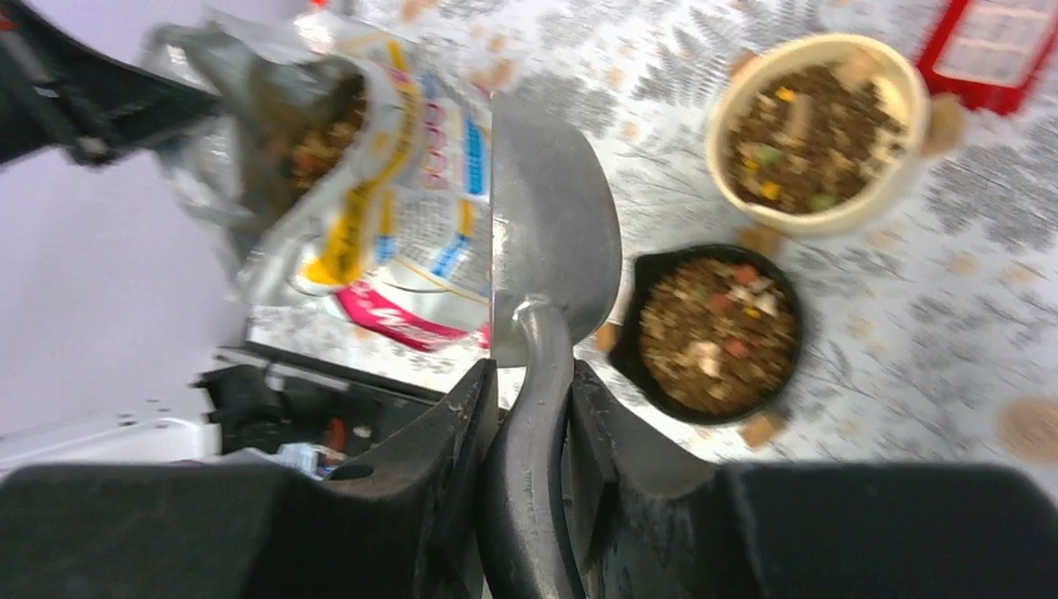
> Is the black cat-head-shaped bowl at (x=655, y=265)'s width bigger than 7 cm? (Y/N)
Y.
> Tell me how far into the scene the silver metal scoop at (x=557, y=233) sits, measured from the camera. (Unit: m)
About 0.150 m.
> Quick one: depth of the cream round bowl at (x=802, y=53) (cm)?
About 35.8 cm.
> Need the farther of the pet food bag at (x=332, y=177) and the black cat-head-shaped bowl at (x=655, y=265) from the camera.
The black cat-head-shaped bowl.
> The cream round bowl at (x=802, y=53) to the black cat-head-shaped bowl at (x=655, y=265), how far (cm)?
About 17.1 cm.
